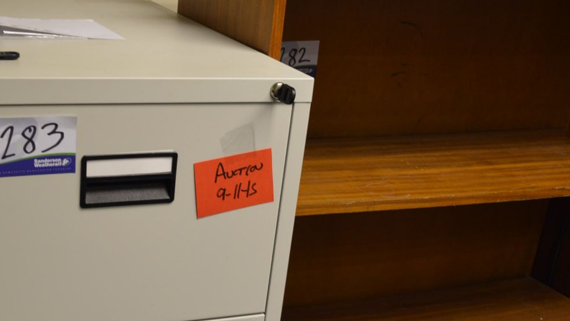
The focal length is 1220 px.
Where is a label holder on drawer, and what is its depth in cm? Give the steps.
Location: (127, 179)
Edges: (81, 183), (174, 174)
Apparent size = √((174 − 81)² + (183 − 174)²) = 93 px
Actual size ≈ 11.2 cm
Distance from the camera = focal length × actual size / apparent size = 1220 × 11.2 / 93 = 146.9 cm
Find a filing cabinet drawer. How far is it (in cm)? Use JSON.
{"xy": [108, 239], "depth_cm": 147.9}
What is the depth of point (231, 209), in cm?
153.3
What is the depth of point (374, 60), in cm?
199.2
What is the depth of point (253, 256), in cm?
158.4
